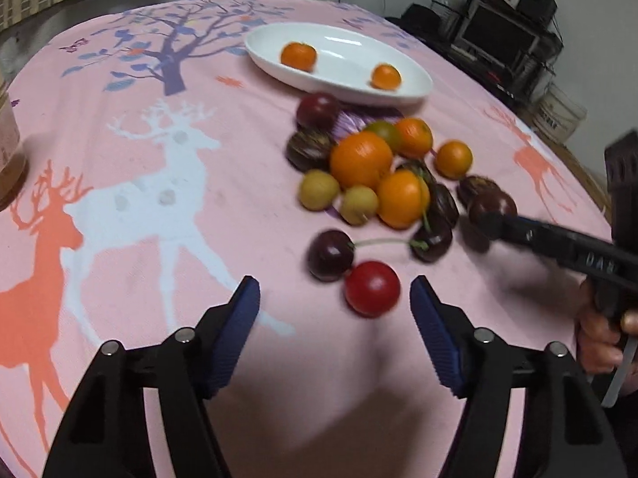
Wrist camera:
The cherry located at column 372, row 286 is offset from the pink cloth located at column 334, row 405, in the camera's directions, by 1.9 centimetres right, 5.8 centimetres up and 2.4 centimetres forward.
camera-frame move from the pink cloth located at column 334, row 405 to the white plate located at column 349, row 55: 2.4 centimetres right, 33.9 centimetres up and 27.0 centimetres forward
